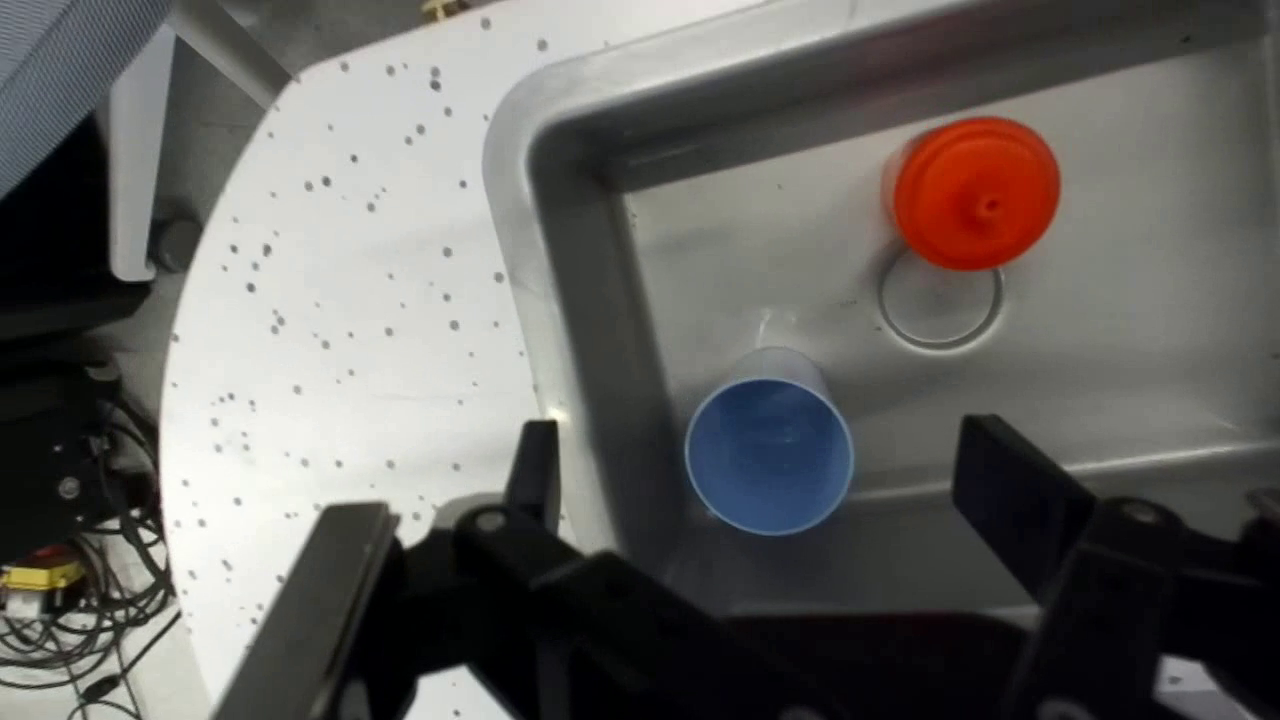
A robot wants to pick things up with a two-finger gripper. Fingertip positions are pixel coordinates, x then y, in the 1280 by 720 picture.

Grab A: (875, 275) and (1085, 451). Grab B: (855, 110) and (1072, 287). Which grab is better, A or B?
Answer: B

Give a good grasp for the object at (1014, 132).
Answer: [[956, 306], [972, 84]]

